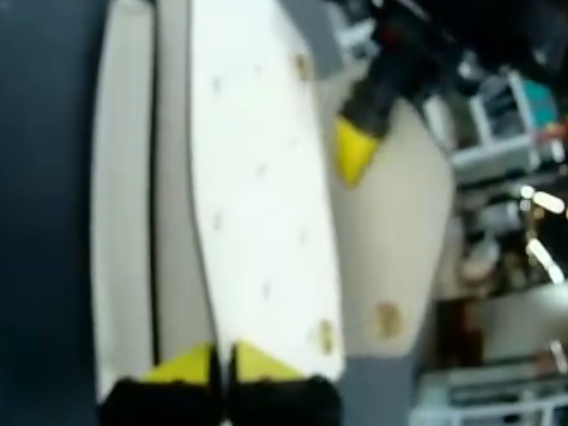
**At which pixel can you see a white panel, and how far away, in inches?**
(247, 173), 5.0 inches

